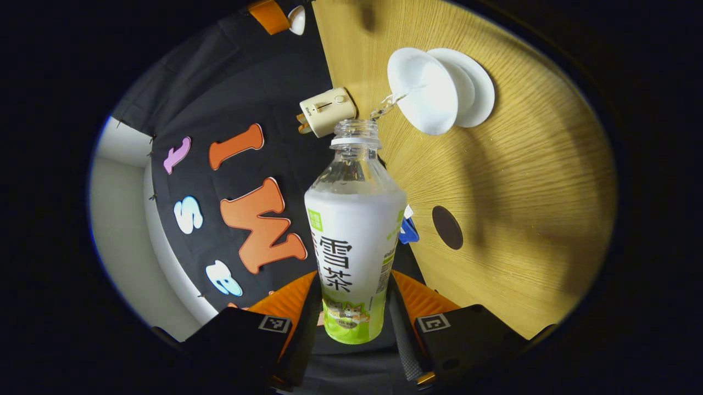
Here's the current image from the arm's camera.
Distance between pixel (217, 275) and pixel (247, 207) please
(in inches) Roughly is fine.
around 21 in
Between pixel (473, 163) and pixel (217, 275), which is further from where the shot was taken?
pixel (217, 275)
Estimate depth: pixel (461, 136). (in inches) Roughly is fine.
around 6 in
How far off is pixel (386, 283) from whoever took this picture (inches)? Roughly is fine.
around 4 in
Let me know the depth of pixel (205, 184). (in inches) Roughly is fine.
around 24 in
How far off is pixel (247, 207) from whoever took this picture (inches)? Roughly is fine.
around 24 in
